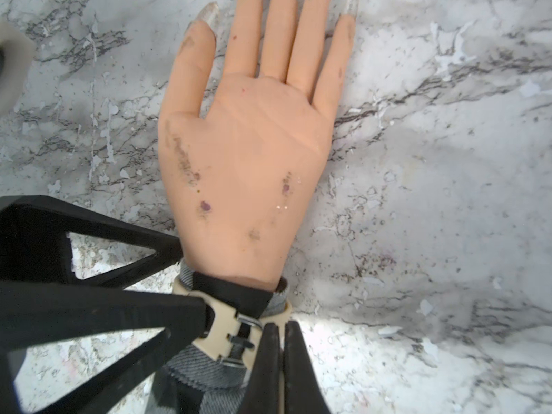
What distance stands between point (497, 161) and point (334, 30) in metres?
0.110

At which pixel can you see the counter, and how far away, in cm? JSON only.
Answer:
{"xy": [444, 215], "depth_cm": 12.1}

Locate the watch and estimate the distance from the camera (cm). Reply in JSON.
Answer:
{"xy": [218, 333], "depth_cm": 9.9}

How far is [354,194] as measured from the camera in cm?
13.2

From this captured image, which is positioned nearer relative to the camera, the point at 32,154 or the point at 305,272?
the point at 305,272

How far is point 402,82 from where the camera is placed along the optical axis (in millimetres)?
127

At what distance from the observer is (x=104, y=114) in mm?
178

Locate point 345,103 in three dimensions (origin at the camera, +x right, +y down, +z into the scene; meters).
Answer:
(0.040, -0.056, 0.134)

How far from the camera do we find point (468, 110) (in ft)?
0.392

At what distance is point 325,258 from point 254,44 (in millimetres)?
116

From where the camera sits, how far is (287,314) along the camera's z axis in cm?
11.9

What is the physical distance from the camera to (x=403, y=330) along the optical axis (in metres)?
0.124

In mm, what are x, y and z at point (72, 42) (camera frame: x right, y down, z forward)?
(-167, -126, 188)

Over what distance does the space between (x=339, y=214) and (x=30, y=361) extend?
276mm

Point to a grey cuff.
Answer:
[200,373]

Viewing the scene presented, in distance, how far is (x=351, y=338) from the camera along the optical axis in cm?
13.1

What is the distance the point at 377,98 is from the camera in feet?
0.427

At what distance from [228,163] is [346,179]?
0.067 meters
